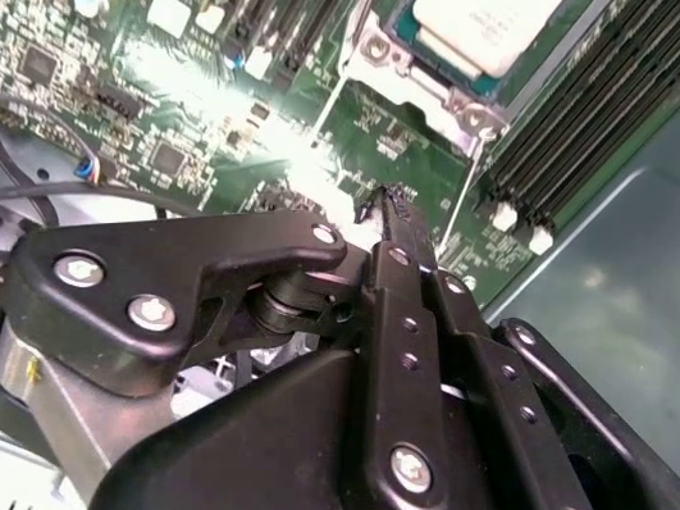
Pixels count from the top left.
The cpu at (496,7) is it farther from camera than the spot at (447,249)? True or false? false
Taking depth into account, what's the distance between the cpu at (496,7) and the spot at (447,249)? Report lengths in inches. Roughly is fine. Best guess: 4 inches.
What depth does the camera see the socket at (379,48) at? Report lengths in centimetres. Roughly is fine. 19 centimetres, roughly.
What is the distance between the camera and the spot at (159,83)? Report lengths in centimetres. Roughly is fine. Somewhere near 20 centimetres.
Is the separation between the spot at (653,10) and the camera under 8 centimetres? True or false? false
